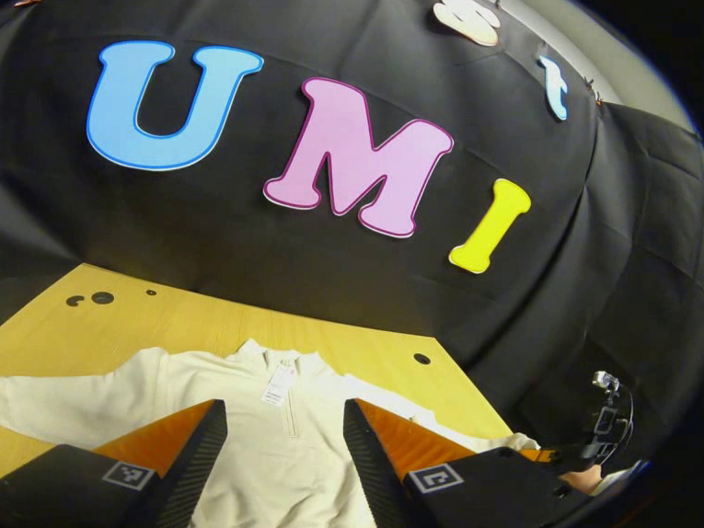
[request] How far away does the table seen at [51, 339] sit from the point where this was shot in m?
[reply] 0.305 metres
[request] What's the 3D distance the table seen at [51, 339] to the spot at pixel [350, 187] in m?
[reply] 0.699 metres
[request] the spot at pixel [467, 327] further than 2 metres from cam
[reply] no
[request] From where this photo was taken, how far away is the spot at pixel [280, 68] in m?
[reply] 0.434 metres
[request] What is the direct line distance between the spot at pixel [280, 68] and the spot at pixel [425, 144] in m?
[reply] 0.348 metres
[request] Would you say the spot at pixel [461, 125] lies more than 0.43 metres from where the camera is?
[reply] yes
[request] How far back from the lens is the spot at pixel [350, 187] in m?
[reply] 0.598 metres
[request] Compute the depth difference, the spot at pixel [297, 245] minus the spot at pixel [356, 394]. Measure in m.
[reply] 0.118 metres
